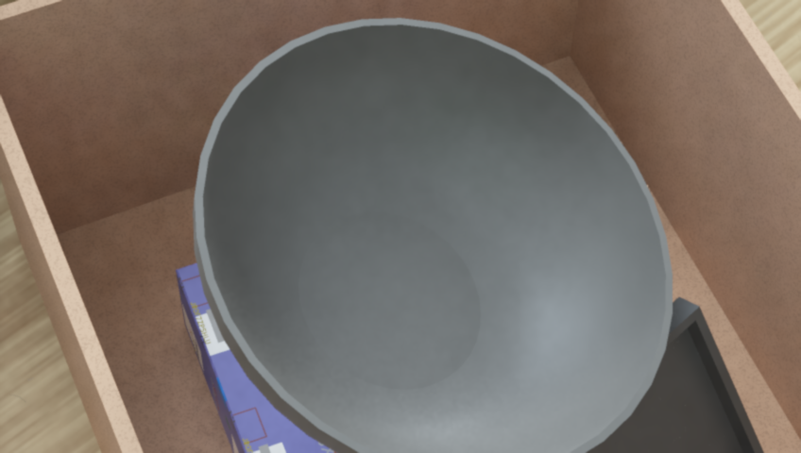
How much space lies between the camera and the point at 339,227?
743mm

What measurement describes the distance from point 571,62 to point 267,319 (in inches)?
12.17

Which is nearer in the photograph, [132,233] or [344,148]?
[344,148]

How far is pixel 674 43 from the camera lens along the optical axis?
829mm

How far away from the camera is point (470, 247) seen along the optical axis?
0.760m

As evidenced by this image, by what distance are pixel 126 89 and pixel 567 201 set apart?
0.686 feet

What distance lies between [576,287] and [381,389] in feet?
0.303

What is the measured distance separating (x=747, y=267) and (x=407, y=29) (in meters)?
0.210

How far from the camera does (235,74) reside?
854 millimetres

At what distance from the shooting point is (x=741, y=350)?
87.2 cm

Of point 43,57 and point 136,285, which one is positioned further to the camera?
point 136,285

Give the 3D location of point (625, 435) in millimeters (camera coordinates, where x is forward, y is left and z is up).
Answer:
(743, -90, -83)

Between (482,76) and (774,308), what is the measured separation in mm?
180

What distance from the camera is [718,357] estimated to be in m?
0.746

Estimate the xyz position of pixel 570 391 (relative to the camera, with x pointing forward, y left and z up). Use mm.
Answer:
(722, -66, -64)

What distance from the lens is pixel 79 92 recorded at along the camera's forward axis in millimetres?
817

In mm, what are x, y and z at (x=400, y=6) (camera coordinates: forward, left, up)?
(864, 0, 102)

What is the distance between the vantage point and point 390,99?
75.1cm

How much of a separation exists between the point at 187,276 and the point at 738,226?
246 mm

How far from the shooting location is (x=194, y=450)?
2.759 feet

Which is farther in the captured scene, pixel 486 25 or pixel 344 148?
pixel 486 25
